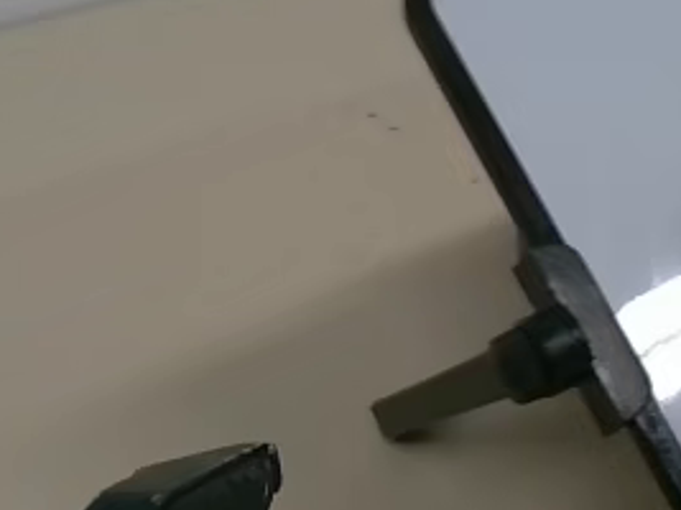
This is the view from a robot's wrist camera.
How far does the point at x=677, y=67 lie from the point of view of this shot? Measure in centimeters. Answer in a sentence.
Measured from the camera, the point at x=677, y=67 is 18.7 centimetres away.
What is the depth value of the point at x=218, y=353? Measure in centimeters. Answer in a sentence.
From the viewpoint of this photo, the point at x=218, y=353 is 30.5 centimetres away.
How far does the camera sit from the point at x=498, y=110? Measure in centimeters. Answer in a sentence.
Looking through the camera, the point at x=498, y=110 is about 18.0 centimetres away.
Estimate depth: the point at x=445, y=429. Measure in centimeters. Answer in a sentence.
The camera's distance to the point at x=445, y=429 comes out to 26.6 centimetres.
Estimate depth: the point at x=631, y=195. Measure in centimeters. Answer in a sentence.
The point at x=631, y=195 lies at roughly 17.7 centimetres from the camera.
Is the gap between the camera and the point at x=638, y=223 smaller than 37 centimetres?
yep
